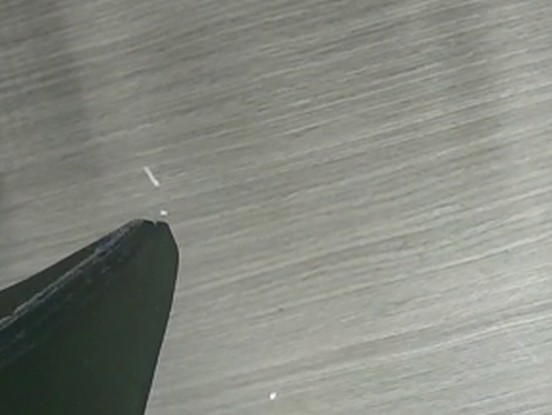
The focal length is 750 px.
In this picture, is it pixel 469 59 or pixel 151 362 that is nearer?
pixel 151 362

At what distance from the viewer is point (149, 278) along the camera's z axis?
0.465 ft

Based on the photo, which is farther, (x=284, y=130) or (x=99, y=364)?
(x=284, y=130)

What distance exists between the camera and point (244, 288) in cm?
36.4

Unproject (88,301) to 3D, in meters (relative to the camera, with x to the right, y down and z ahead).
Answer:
(-0.027, 0.013, 0.116)

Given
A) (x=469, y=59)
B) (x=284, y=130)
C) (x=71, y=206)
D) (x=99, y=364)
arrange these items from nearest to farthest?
(x=99, y=364), (x=469, y=59), (x=284, y=130), (x=71, y=206)

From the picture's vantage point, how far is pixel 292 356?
14.42 inches

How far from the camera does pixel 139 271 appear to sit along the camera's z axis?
13.7cm

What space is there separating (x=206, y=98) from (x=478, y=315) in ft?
0.530

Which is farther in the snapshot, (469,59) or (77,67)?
(77,67)

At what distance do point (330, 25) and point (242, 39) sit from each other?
0.040 m

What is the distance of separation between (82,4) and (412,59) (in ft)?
0.500

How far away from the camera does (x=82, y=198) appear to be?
1.216ft

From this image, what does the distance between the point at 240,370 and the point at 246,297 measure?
3.6 centimetres

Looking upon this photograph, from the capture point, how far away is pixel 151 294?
143mm

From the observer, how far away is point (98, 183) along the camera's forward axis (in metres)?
0.368

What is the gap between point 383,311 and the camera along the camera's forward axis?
1.159 feet

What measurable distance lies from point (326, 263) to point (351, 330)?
0.034m

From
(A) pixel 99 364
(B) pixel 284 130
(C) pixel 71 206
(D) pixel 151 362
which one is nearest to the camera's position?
(A) pixel 99 364

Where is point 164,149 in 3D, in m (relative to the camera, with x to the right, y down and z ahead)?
(-0.050, -0.027, 0.359)

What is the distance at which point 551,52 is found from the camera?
0.316 m

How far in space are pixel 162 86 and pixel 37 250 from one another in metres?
0.100

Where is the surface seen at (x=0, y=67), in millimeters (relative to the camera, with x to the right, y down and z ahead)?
(-126, -66, 366)
